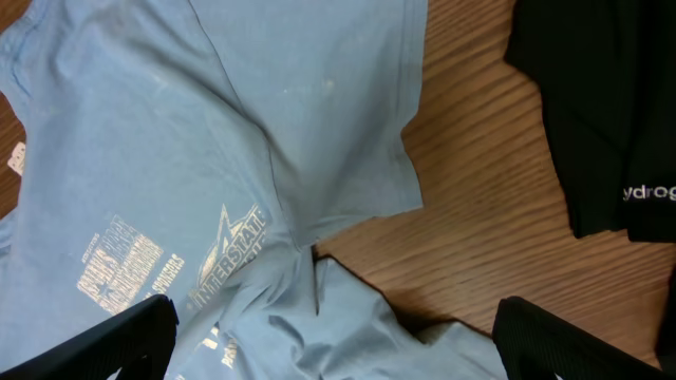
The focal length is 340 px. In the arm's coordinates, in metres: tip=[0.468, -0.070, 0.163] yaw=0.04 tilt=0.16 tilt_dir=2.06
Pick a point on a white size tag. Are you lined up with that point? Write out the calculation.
White size tag: at (17, 165)
Going straight down, the gripper lands at: (351, 171)
Gap right in the image ≈ -0.277 m
Gap up in the image ≈ -0.002 m
Image right, in the arm's axes = (cos(yaw), sin(yaw)) = (cos(0.04), sin(0.04)) = (0.999, 0.040)
Image up, in the arm's axes = (-sin(yaw), cos(yaw)) = (-0.040, 0.999)
Move = gap right * image right + gap up * image up = -0.277 * (0.999, 0.040) + (-0.002) * (-0.040, 0.999) = (-0.277, -0.013) m
Target = tip + move = (0.468, -0.070) + (-0.277, -0.013) = (0.191, -0.083) m
Length of the move = sqrt((-0.277)^2 + (-0.013)^2) = 0.277 m
Lined up (within 0.02 m)? 0.277 >= 0.02, so no
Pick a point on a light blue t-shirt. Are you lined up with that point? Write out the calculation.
Light blue t-shirt: at (214, 111)
Going straight down, the gripper lands at: (351, 171)
Gap right in the image ≈ -0.101 m
Gap up in the image ≈ 0.043 m
Image right, in the arm's axes = (cos(yaw), sin(yaw)) = (cos(0.04), sin(0.04)) = (0.999, 0.040)
Image up, in the arm's axes = (-sin(yaw), cos(yaw)) = (-0.040, 0.999)
Move = gap right * image right + gap up * image up = -0.101 * (0.999, 0.040) + 0.043 * (-0.040, 0.999) = (-0.103, 0.039) m
Target = tip + move = (0.468, -0.070) + (-0.103, 0.039) = (0.365, -0.031) m
Length of the move = sqrt((-0.103)^2 + 0.039^2) = 0.110 m
Lined up (within 0.02 m)? 0.110 >= 0.02, so no
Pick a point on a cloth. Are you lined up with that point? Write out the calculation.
Cloth: at (593, 48)
Going straight down, the gripper lands at: (351, 171)
Gap right in the image ≈ 0.145 m
Gap up in the image ≈ 0.084 m
Image right, in the arm's axes = (cos(yaw), sin(yaw)) = (cos(0.04), sin(0.04)) = (0.999, 0.040)
Image up, in the arm's axes = (-sin(yaw), cos(yaw)) = (-0.040, 0.999)
Move = gap right * image right + gap up * image up = 0.145 * (0.999, 0.040) + 0.084 * (-0.040, 0.999) = (0.141, 0.090) m
Target = tip + move = (0.468, -0.070) + (0.141, 0.090) = (0.609, 0.020) m
Length of the move = sqrt(0.141^2 + 0.090^2) = 0.167 m
Lined up (within 0.02 m)? 0.167 >= 0.02, so no
